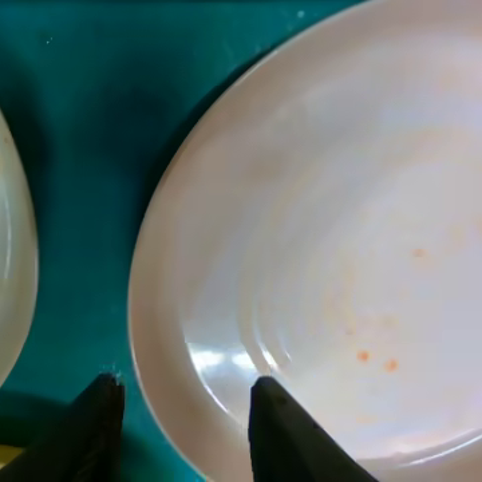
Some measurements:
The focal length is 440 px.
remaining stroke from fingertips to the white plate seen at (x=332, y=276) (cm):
5.9
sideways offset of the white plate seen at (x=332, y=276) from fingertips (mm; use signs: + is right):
51
